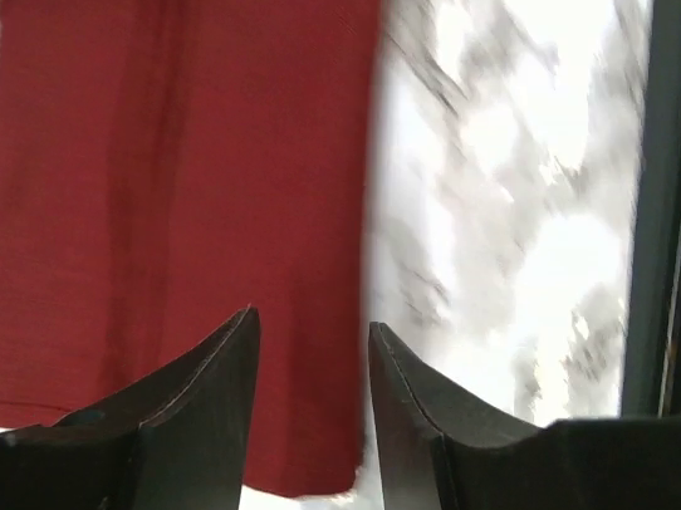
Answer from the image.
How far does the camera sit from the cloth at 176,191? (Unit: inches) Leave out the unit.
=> 7.7
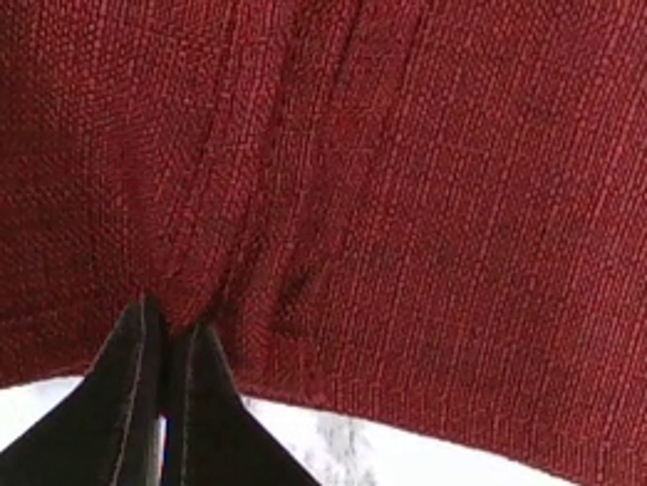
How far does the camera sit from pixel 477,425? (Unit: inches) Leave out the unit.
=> 6.4
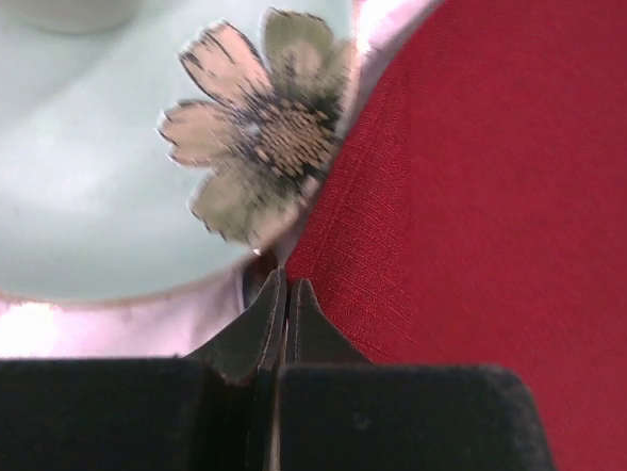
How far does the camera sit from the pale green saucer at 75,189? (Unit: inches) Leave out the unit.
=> 6.1
